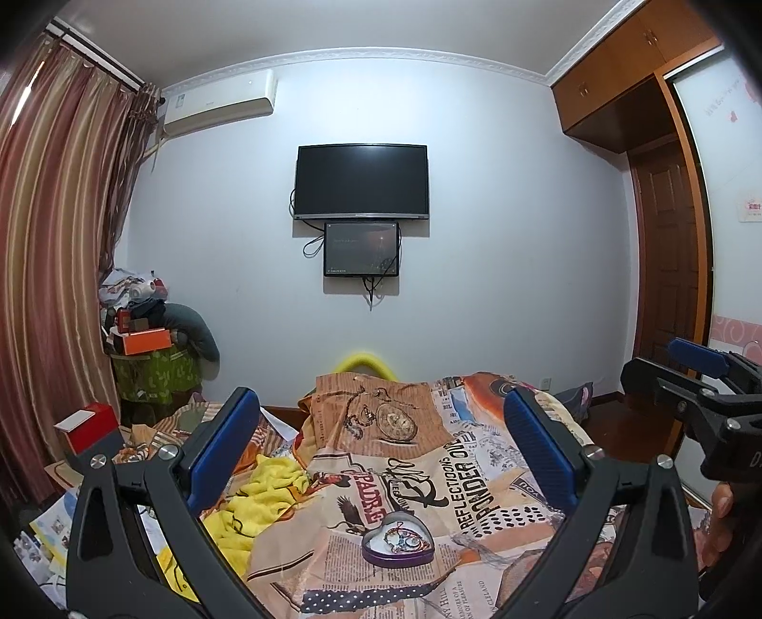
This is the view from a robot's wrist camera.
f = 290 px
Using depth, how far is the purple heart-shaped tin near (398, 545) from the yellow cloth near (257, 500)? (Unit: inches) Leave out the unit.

12.0

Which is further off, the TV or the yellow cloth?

TV

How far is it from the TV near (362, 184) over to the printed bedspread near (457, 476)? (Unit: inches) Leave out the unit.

56.0

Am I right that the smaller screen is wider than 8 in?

yes

